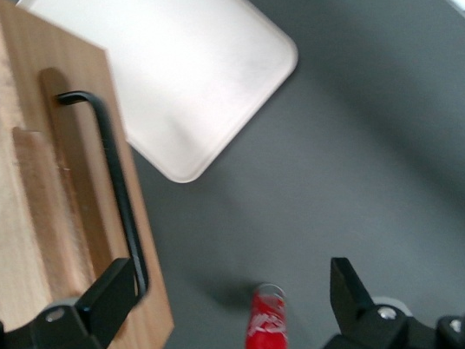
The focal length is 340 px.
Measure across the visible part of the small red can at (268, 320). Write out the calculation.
Physical span ≈ 4.9 cm
Opposite edges: (249, 320), (285, 320)
Apparent span = 285 - 249 = 36 px
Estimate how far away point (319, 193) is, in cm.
49.5
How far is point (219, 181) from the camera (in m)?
0.508
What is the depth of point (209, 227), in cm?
51.5
